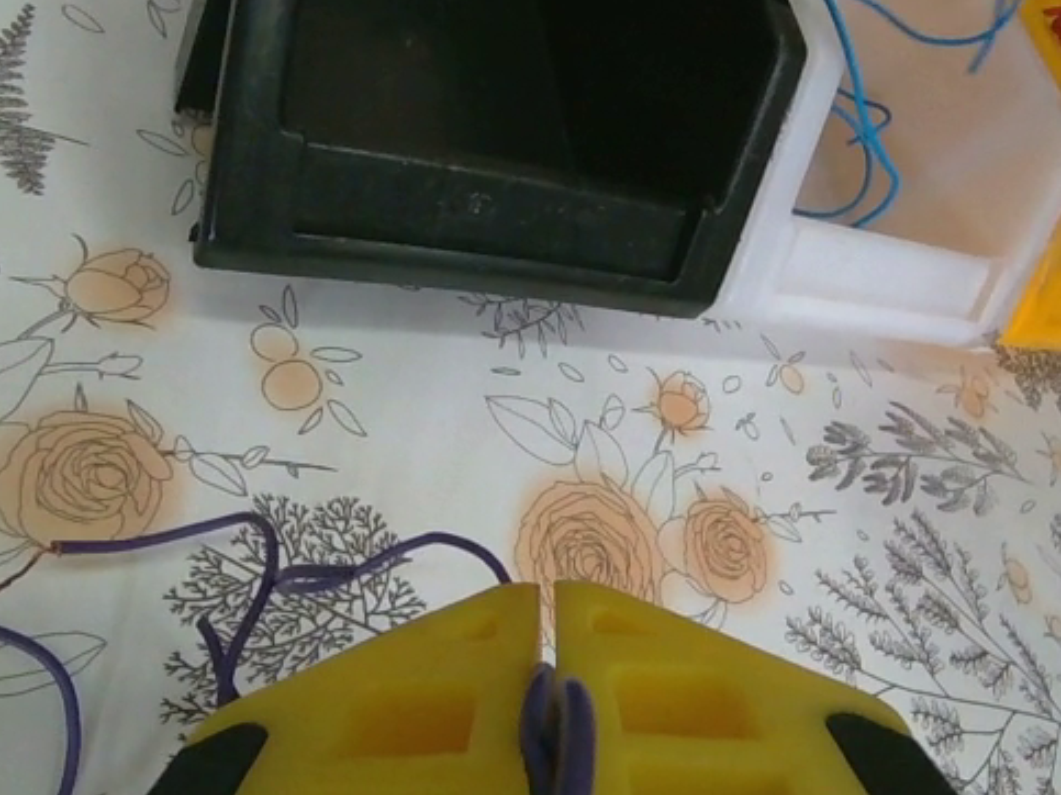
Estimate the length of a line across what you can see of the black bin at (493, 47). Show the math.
Physical span ≈ 12.9 cm
Opposite edges: (187, 33), (802, 54)
Span in the image = √((802 - 187)² + (54 - 33)²) = 615 px
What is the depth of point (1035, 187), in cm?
25.5
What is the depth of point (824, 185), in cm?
31.3
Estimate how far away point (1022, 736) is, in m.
0.238
